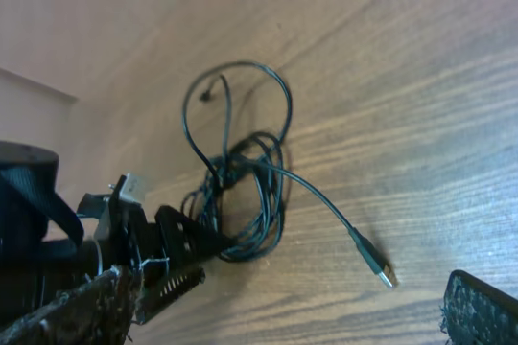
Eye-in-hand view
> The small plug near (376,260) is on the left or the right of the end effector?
Right.
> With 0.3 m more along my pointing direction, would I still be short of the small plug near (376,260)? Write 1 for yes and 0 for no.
0
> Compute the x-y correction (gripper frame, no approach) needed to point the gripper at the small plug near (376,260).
Right: 0.062 m; down: 0.092 m.
